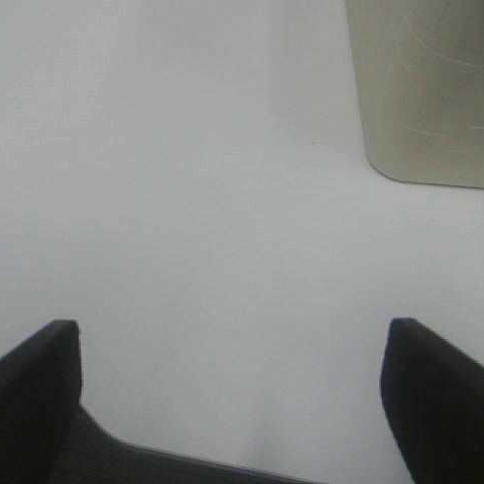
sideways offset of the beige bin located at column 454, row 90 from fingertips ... Right: 15.1 cm.
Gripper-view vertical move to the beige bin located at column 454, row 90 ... Up.
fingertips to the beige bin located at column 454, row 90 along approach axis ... 24.0 cm.
